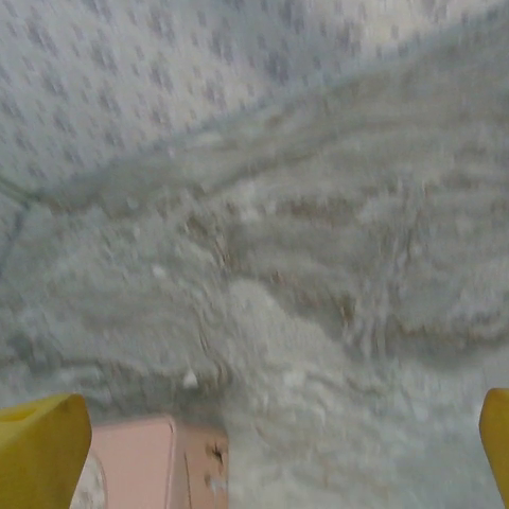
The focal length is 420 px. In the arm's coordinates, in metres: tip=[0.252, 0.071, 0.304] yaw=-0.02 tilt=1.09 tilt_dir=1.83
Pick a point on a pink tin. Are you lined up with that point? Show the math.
Pink tin: at (158, 461)
Going straight down, the gripper lands at: (466, 486)
Error right in the image: about -0.227 m
Error up in the image: about 0.023 m
Image right, in the arm's axes = (cos(yaw), sin(yaw)) = (cos(-0.02), sin(-0.02)) = (1.000, -0.020)
Image up, in the arm's axes = (-sin(yaw), cos(yaw)) = (0.020, 1.000)
Move = error right * image right + error up * image up = -0.227 * (1.000, -0.020) + 0.023 * (0.020, 1.000) = (-0.227, 0.028) m
New position = tip + move = (0.252, 0.071) + (-0.227, 0.028) = (0.025, 0.099) m
Distance to move = sqrt((-0.227)^2 + 0.028^2) = 0.229 m
Lined up (within 0.02 m)? 0.229 >= 0.02, so no
